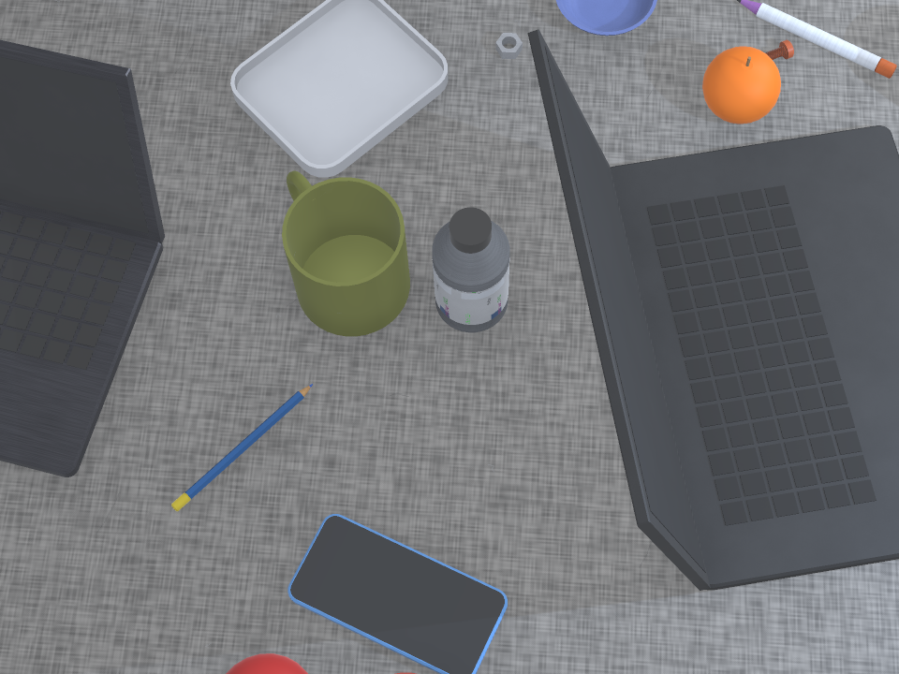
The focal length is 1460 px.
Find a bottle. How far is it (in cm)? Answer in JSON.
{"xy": [471, 271], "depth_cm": 104.4}
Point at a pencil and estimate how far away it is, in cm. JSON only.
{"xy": [240, 449], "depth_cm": 108.7}
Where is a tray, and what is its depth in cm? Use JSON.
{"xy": [339, 82], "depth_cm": 121.8}
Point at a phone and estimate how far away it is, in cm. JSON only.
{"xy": [398, 596], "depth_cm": 104.0}
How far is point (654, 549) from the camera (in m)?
1.058
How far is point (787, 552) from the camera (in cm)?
104.3
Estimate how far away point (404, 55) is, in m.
1.227
